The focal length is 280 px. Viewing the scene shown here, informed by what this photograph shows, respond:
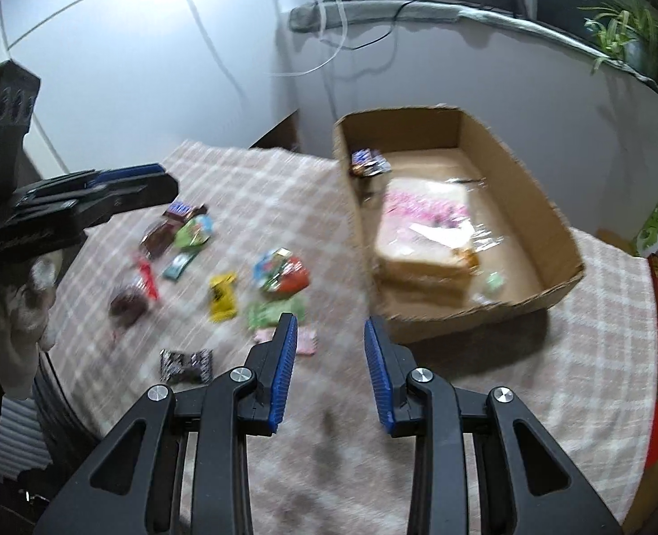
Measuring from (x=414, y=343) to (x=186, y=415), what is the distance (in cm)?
16.6

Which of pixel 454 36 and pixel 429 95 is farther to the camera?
pixel 429 95

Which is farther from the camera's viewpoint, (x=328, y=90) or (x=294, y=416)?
(x=328, y=90)

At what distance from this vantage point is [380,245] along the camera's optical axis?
7.83 inches

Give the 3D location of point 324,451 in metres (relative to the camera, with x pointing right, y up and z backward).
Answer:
(-0.003, -0.124, -0.156)

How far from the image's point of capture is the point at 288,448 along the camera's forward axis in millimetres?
159

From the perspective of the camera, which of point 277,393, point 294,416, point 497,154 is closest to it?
point 277,393

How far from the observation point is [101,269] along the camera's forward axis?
0.285 metres

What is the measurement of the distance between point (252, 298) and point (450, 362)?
17.1 centimetres

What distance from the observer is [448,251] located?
0.590 feet

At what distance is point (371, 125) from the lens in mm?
293

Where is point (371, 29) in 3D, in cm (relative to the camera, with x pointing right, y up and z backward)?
(9.6, 52.1, -43.7)

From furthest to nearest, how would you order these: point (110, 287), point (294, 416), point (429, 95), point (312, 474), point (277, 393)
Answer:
point (429, 95) > point (110, 287) > point (294, 416) > point (312, 474) > point (277, 393)

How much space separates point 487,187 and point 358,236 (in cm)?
18.7

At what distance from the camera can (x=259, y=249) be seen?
26.4 centimetres

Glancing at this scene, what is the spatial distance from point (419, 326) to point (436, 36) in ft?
1.917

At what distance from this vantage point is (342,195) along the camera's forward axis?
292 mm

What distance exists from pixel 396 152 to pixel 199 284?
0.902 ft

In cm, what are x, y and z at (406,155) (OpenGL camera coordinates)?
(9.7, 13.9, -31.5)

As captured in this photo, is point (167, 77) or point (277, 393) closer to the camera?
point (277, 393)

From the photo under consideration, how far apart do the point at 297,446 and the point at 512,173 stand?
0.295 metres

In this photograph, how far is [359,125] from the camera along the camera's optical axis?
0.291 metres

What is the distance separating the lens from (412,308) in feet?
0.664
